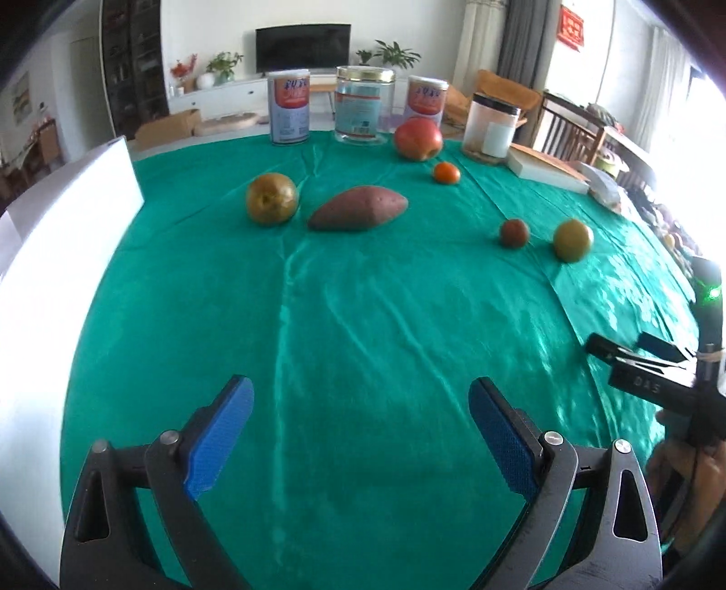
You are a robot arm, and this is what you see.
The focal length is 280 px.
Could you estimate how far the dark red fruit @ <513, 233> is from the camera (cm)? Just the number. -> 23.1
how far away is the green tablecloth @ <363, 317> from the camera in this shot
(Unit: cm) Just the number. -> 18.5
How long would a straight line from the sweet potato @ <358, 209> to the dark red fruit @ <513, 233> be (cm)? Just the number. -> 14.8
